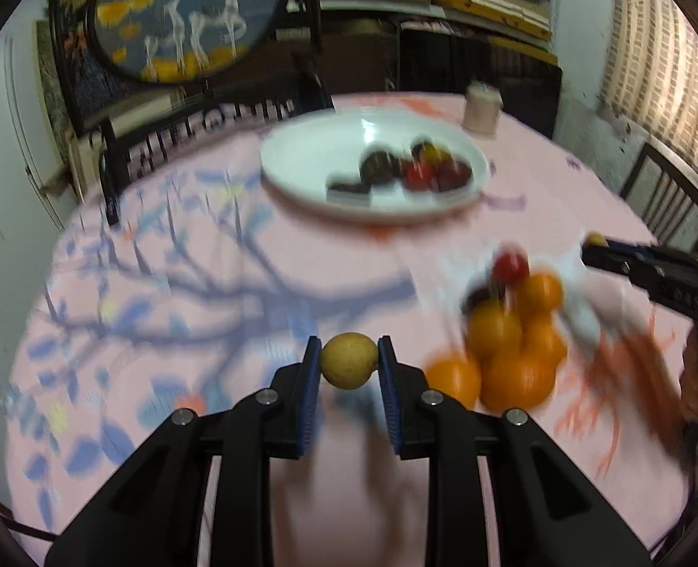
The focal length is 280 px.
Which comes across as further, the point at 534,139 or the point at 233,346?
the point at 534,139

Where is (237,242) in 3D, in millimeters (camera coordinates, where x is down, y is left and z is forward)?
(-35, 97, 232)

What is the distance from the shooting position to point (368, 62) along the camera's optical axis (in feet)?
2.895

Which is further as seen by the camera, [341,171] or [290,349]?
[341,171]

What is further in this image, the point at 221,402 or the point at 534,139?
the point at 534,139

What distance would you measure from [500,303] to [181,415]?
0.582 ft

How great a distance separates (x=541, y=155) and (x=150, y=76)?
620 mm

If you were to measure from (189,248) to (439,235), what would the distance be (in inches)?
8.98

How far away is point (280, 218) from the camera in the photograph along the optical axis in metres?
0.251

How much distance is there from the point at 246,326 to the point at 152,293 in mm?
101

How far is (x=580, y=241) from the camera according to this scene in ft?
0.780

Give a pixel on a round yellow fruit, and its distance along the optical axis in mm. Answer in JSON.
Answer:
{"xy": [348, 360], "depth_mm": 107}

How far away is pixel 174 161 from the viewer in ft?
1.129

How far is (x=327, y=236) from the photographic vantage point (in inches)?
9.31

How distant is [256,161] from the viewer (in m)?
0.329

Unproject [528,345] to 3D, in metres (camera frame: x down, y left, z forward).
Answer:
(0.039, -0.110, 0.145)

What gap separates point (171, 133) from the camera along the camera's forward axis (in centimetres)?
31.0

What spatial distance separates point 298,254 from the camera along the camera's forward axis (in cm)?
22.3
